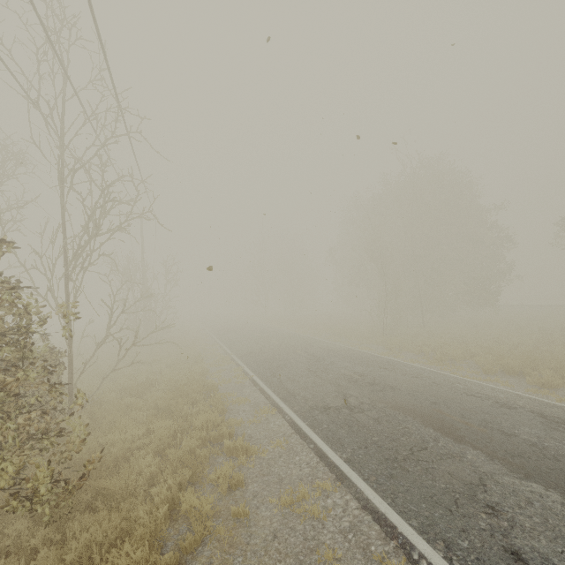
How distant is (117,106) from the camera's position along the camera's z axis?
927cm

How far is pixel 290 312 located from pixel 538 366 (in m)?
34.0

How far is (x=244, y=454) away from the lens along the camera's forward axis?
6543 millimetres

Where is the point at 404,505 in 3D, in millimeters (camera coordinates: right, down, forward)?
(2044, 3726, 4723)

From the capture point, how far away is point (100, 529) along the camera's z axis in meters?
4.31

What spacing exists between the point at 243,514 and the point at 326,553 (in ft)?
5.10

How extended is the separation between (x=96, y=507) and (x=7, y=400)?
257cm

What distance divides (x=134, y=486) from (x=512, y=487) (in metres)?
6.78

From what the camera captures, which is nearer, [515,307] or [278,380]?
[278,380]

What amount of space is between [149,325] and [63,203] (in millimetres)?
16848

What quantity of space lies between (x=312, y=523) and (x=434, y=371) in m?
9.63

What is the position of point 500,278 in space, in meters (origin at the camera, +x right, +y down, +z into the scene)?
(21.27, -0.39, 27.61)

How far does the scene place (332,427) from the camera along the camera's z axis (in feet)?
24.7

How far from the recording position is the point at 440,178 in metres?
26.5

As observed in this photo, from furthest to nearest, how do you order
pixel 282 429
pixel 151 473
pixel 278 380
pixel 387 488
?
pixel 278 380, pixel 282 429, pixel 151 473, pixel 387 488

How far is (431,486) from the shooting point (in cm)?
507

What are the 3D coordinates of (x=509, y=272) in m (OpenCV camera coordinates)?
(20.73, -0.93, 25.77)

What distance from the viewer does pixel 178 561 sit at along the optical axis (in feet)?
13.6

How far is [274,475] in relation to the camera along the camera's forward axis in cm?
599

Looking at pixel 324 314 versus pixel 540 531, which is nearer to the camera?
pixel 540 531

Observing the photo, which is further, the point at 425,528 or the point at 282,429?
the point at 282,429

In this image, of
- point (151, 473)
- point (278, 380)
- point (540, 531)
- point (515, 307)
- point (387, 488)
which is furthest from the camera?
point (515, 307)

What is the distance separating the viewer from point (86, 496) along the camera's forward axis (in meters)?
5.30
